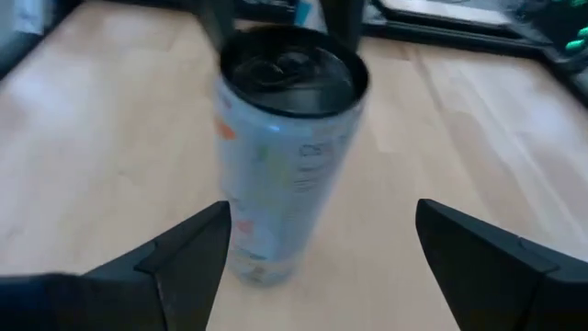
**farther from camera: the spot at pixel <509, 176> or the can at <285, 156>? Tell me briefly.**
The farther one is the spot at pixel <509, 176>.

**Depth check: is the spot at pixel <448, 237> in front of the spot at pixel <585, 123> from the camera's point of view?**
Yes.

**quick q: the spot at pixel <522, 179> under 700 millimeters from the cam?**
Yes.

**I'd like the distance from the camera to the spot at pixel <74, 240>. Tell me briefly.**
Estimated at 205 millimeters.

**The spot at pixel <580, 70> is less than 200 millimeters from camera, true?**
No.

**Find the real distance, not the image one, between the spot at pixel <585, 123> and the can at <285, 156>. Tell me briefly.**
My estimate is 490 millimeters.

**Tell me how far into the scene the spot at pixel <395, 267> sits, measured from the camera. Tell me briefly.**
Close to 228 millimeters.

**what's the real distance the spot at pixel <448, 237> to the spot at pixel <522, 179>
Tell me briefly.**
It comes to 298 millimeters.

